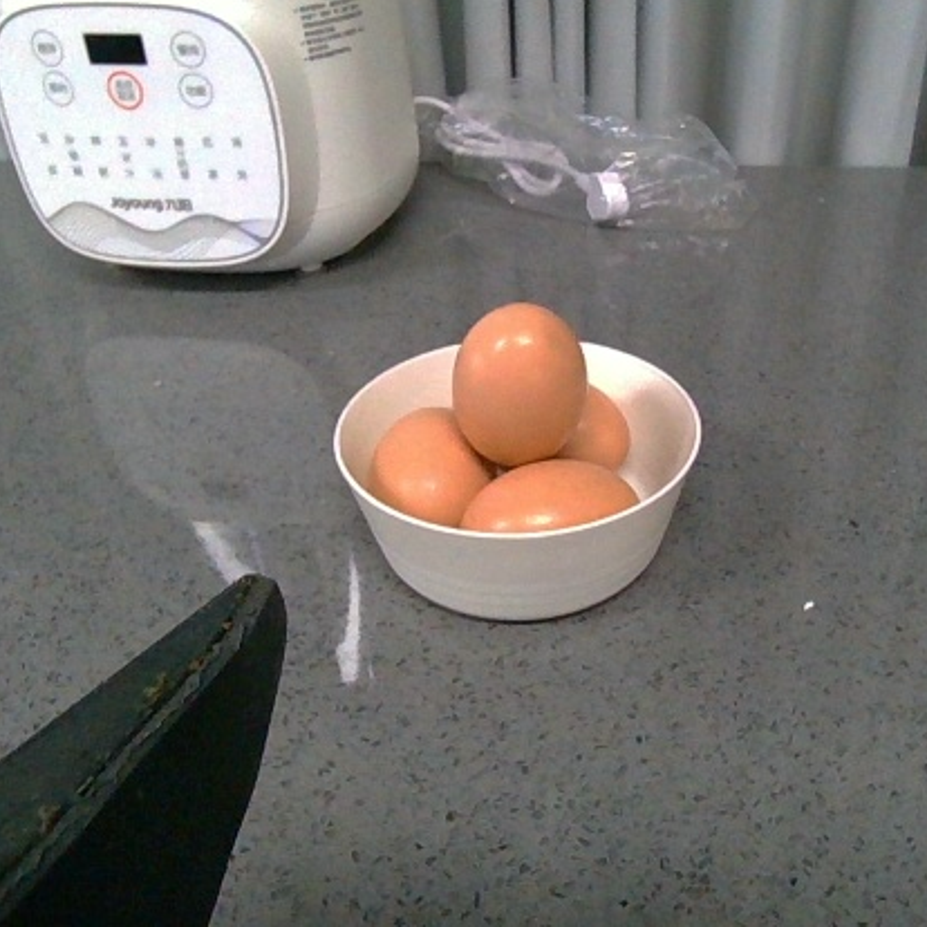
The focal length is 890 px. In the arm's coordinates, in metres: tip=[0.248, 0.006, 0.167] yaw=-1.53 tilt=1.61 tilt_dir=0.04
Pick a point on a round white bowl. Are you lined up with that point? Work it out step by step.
Round white bowl: at (513, 574)
Going straight down, the gripper lands: below the image
Offset right in the image ≈ -0.023 m
Offset up in the image ≈ 0.125 m
Image right, in the arm's axes = (cos(yaw), sin(yaw)) = (cos(-1.53), sin(-1.53)) = (0.041, -0.999)
Image up, in the arm's axes = (-sin(yaw), cos(yaw)) = (0.999, 0.041)
Move = offset right × image right + offset up × image up = -0.023 × (0.041, -0.999) + 0.125 × (0.999, 0.041) = (0.124, 0.028) m
Goal = tip + move = (0.248, 0.006) + (0.124, 0.028) = (0.372, 0.034) m
Distance to move = √(0.124² + 0.028²) = 0.127 m
Lined up (within 0.02 m)? 0.127 ≥ 0.02, so no
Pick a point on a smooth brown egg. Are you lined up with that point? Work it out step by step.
Smooth brown egg: at (518, 379)
Going straight down, the gripper lands: below the image
Offset right in the image ≈ -0.021 m
Offset up in the image ≈ 0.161 m
Image right, in the arm's axes = (cos(yaw), sin(yaw)) = (cos(-1.53), sin(-1.53)) = (0.041, -0.999)
Image up, in the arm's axes = (-sin(yaw), cos(yaw)) = (0.999, 0.041)
Move = offset right × image right + offset up × image up = -0.021 × (0.041, -0.999) + 0.161 × (0.999, 0.041) = (0.160, 0.028) m
Goal = tip + move = (0.248, 0.006) + (0.160, 0.028) = (0.408, 0.034) m
Distance to move = √(0.160² + 0.028²) = 0.162 m
Lined up (within 0.02 m)? 0.162 ≥ 0.02, so no
